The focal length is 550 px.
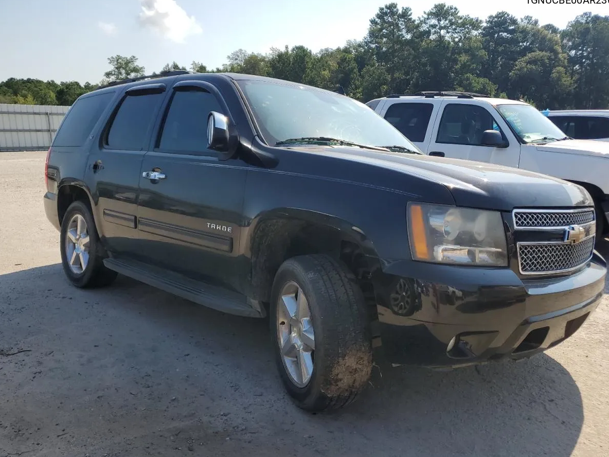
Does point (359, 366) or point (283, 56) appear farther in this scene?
point (283, 56)

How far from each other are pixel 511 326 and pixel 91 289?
160 inches

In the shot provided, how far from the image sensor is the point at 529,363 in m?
3.75

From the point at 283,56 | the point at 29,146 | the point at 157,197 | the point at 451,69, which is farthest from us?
the point at 283,56

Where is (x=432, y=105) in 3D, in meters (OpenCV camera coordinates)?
(1.87, -1.79, 8.00)

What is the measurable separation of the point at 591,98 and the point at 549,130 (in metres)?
66.2

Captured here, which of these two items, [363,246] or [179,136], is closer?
[363,246]

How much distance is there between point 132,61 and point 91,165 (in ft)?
231

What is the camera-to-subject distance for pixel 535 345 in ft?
9.15

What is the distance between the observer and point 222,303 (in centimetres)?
351

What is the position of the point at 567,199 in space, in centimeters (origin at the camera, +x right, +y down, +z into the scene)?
(143, -15, 297)

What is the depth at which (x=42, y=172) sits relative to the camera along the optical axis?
58.2ft

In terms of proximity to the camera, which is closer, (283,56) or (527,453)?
(527,453)

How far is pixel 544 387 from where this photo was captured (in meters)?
3.39

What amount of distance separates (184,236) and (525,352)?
7.56ft

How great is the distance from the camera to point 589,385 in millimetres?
3446

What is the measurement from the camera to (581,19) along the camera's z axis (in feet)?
238

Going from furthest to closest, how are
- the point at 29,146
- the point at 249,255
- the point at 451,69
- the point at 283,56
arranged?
the point at 283,56 → the point at 451,69 → the point at 29,146 → the point at 249,255

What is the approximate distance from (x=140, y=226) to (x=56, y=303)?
1250mm

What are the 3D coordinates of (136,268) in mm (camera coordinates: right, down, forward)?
(-1353, 326, 4462)

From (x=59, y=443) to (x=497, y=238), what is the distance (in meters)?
2.37

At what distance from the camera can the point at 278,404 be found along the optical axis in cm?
316

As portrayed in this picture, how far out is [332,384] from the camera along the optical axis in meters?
2.83
